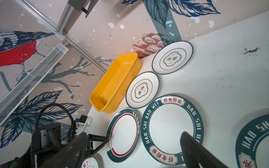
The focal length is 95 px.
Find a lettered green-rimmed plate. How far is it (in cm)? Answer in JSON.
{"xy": [171, 127], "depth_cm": 27.7}
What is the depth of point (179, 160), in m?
0.22
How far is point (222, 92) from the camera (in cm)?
24.9
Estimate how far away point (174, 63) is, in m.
0.40
